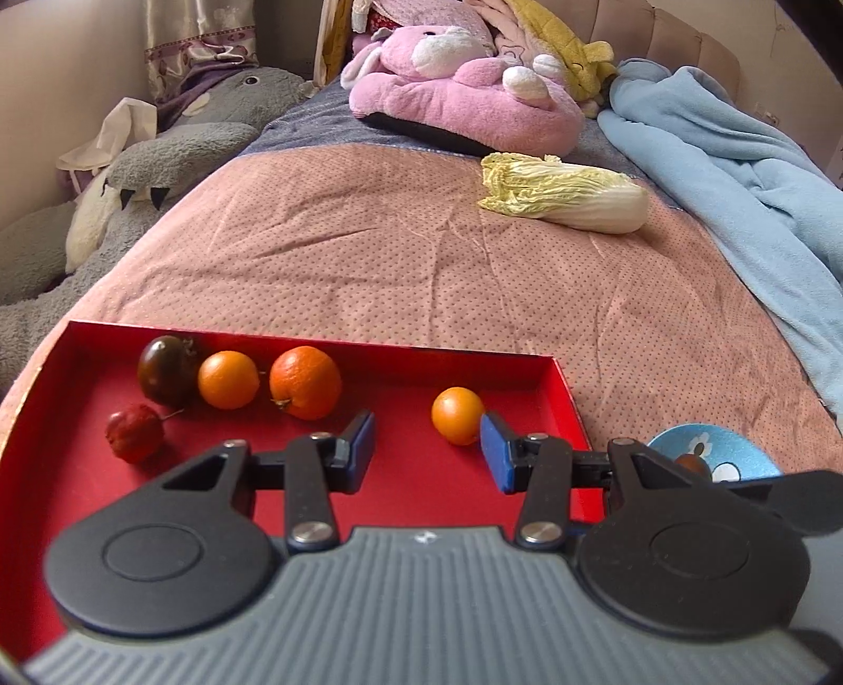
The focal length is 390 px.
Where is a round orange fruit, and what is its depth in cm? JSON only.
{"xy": [458, 410], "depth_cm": 20.8}
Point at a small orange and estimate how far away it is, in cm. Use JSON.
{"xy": [229, 381], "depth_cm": 19.2}
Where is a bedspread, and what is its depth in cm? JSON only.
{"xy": [375, 243], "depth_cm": 33.7}
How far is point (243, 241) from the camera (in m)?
0.306
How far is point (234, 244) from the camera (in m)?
0.301
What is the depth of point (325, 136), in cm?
50.8
